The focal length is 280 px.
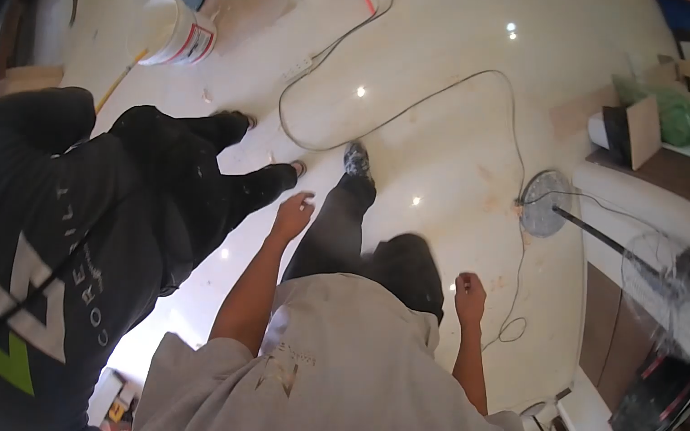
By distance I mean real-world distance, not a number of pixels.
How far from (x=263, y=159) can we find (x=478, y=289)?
108.0 cm

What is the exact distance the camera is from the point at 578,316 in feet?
5.379

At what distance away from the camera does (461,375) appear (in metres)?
0.459

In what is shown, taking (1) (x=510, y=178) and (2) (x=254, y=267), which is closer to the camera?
(2) (x=254, y=267)

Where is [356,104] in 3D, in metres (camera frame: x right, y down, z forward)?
(0.048, -0.512, 1.201)

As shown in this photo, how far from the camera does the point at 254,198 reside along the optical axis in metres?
0.867

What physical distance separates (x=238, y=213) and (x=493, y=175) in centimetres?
118.8

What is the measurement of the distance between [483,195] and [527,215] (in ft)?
1.088

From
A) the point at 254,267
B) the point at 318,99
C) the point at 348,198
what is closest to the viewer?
the point at 254,267

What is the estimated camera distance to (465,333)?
534 mm

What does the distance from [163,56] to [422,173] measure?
4.206 feet

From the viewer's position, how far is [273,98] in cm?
117.5

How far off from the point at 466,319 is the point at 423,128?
93.6cm

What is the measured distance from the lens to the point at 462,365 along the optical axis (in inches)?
18.85

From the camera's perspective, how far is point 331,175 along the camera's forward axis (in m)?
1.285

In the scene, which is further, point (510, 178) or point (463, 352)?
point (510, 178)

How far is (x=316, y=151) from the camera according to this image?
1.262 meters

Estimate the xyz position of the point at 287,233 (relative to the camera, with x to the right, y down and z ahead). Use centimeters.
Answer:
(-11.6, 3.6, 55.4)

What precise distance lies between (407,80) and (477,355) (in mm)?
1145

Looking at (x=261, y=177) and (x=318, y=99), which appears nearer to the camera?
(x=261, y=177)

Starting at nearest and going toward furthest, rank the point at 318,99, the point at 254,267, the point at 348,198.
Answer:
1. the point at 254,267
2. the point at 348,198
3. the point at 318,99

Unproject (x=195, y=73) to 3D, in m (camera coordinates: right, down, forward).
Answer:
(-0.751, -0.713, 1.100)

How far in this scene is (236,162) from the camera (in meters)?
1.292
